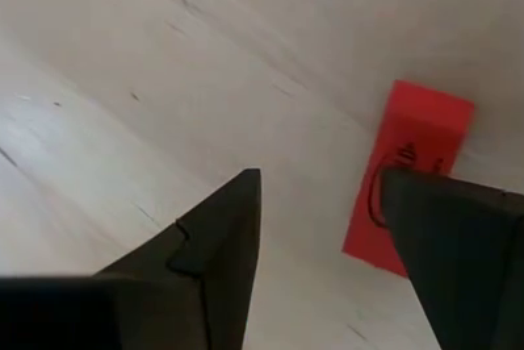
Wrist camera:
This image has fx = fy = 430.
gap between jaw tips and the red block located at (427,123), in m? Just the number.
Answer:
0.030
